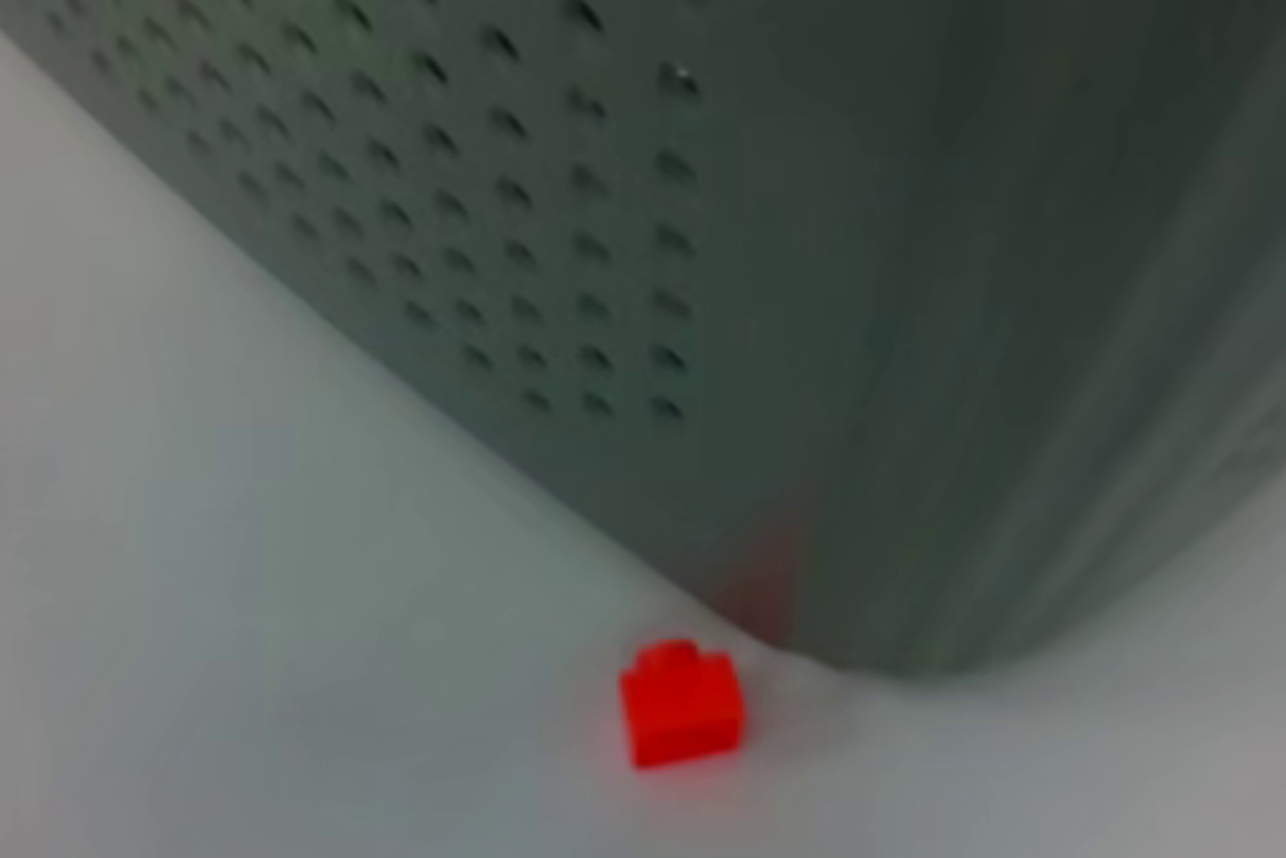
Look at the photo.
Prompt: How wide should I open the fingers to get around the block at pixel (685, 703)? [mm] A rough figure will do. Number only.
Response: 16

Prompt: What's the distance to the block at pixel (685, 703) from the camera position? [mm] A rough figure will do. Number only.
Response: 211

